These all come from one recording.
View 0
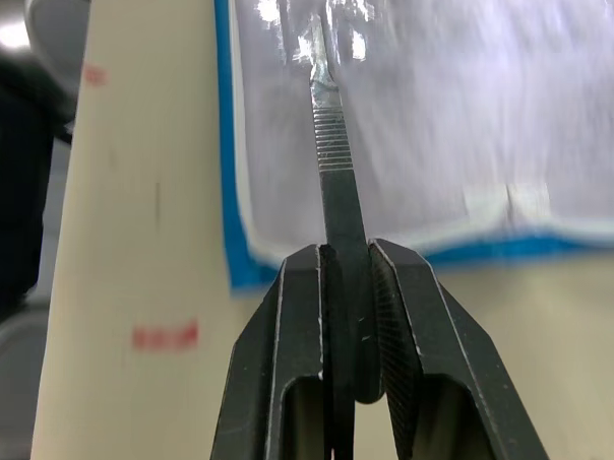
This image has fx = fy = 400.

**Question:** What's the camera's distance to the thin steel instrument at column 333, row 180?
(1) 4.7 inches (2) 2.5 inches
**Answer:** 1

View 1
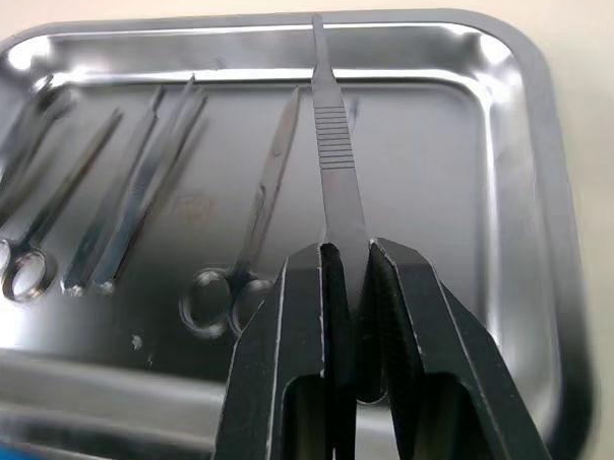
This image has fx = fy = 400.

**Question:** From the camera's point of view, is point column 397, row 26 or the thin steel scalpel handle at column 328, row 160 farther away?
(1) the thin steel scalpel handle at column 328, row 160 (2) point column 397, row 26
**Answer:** 2

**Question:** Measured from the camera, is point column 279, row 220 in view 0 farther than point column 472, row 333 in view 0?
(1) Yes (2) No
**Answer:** 1

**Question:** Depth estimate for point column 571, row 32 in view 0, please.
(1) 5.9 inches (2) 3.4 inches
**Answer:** 1

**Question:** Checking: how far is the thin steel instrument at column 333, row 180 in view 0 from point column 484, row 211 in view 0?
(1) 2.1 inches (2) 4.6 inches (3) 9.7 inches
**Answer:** 1

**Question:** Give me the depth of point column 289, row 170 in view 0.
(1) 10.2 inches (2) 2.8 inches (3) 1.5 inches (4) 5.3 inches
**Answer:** 4

